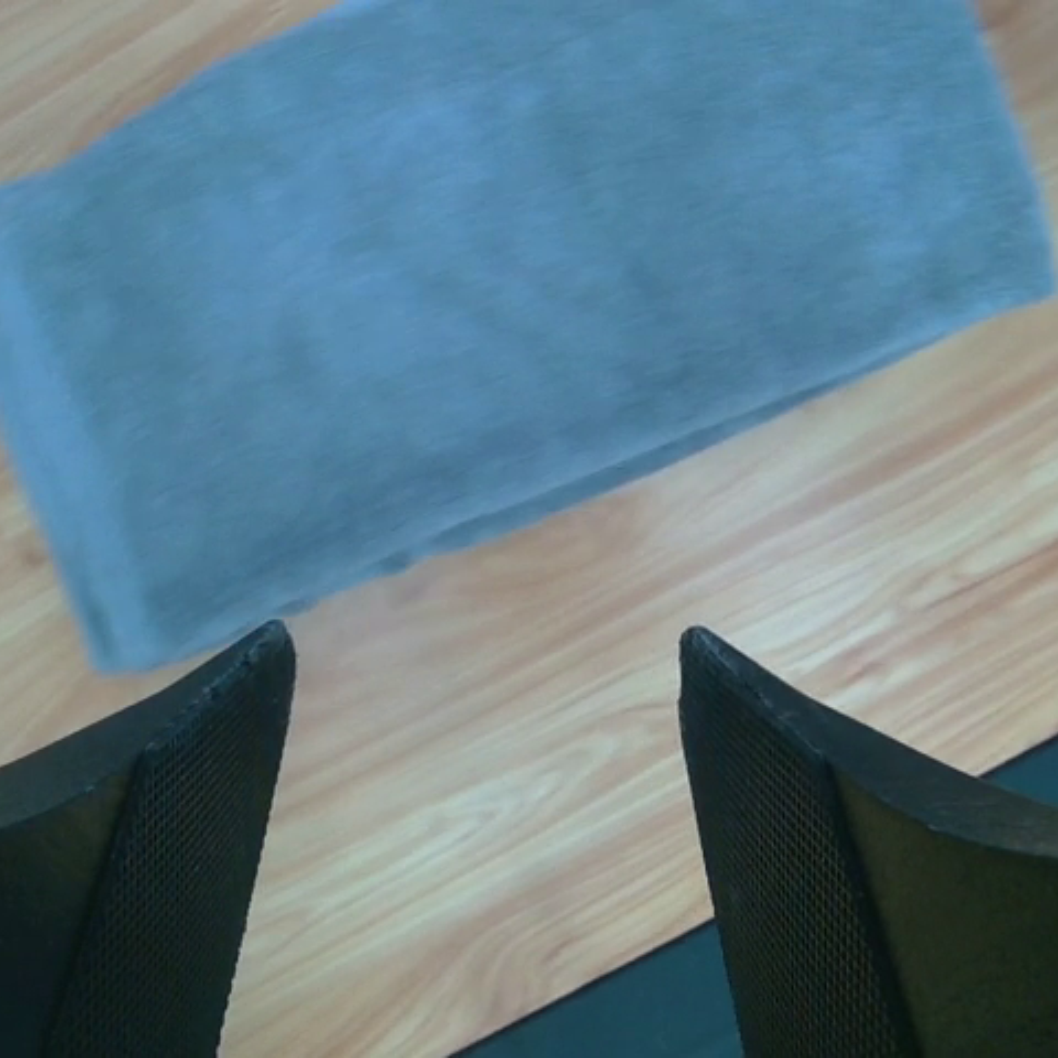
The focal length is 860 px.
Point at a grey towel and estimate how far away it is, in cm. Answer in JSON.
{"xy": [439, 265], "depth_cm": 30.0}
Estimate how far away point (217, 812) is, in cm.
11.0
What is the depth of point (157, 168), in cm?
30.3
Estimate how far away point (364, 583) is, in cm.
33.0
